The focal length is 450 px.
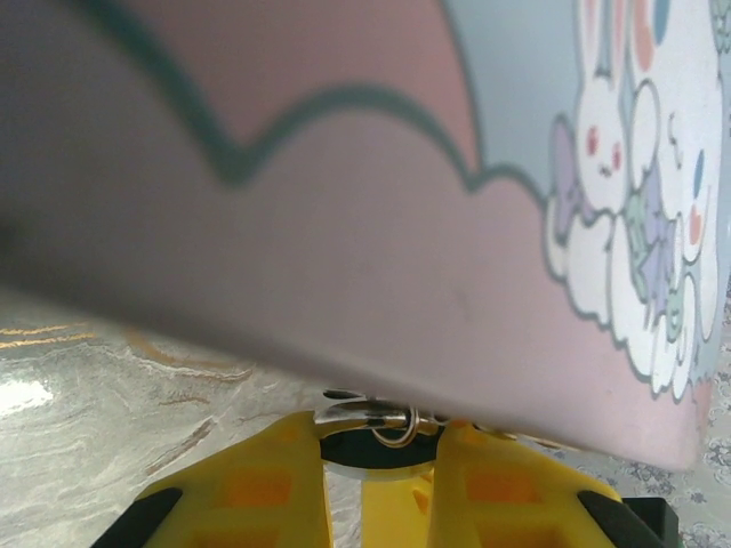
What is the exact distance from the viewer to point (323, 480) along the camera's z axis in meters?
0.066

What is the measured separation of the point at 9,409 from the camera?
0.097 metres

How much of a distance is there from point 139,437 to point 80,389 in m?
0.026

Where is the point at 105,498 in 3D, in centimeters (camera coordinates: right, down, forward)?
(-7.4, 6.2, 12.3)

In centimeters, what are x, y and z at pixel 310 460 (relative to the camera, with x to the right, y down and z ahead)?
(-0.9, 2.9, 6.9)

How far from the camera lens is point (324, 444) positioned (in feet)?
0.258

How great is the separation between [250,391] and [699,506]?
0.573m

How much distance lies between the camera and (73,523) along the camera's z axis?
11.7cm

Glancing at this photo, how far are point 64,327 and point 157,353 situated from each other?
26 mm

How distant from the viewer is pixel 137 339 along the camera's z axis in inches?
4.60

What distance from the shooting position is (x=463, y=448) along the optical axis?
7.4 cm

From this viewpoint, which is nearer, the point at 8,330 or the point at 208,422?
the point at 8,330

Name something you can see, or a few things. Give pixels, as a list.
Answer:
- small wire ring [394,432]

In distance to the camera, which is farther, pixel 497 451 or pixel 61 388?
pixel 61 388

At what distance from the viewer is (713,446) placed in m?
0.498

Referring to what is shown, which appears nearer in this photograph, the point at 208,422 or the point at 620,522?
the point at 620,522

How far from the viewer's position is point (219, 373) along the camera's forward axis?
0.144 metres

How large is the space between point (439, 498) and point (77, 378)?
0.304ft
